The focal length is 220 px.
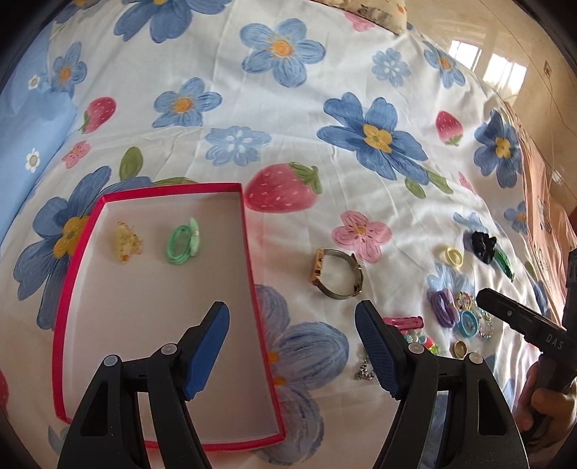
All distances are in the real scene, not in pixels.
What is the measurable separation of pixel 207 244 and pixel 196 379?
191mm

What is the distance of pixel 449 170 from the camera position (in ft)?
1.529

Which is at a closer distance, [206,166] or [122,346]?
[122,346]

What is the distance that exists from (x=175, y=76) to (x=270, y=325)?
19.36 inches

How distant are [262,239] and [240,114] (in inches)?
11.22

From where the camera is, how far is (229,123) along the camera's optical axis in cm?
36.4

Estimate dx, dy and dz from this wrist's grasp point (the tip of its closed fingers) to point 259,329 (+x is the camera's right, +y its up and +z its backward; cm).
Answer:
(-2.7, -3.1, -4.0)

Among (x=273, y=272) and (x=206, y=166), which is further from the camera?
(x=206, y=166)

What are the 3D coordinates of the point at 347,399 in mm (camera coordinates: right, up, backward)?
(47, -129, -153)

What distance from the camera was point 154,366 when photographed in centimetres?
6.0

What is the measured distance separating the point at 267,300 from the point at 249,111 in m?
0.371

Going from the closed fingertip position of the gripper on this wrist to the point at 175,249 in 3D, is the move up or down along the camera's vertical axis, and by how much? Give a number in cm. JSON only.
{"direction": "up", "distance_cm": 3.3}

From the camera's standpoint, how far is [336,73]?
1.217 feet

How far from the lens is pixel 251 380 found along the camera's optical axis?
0.524ft

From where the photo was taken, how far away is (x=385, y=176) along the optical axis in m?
0.371

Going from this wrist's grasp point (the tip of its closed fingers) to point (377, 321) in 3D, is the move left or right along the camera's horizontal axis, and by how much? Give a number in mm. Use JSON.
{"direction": "right", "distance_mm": 36}

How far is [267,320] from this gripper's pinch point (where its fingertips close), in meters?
0.078

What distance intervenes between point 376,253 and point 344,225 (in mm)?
56

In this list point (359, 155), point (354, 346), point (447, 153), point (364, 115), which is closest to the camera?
point (354, 346)

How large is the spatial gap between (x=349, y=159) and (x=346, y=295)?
0.268m

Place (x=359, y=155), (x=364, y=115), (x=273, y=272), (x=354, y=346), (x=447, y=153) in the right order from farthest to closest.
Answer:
(x=447, y=153) > (x=364, y=115) > (x=359, y=155) > (x=273, y=272) > (x=354, y=346)

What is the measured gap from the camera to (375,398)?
153 millimetres

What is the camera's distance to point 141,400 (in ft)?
0.404

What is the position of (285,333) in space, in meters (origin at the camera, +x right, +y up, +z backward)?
(-0.006, -0.078, -0.191)

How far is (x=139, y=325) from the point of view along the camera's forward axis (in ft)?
0.548

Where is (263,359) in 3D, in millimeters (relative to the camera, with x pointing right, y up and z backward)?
(-25, -94, -170)
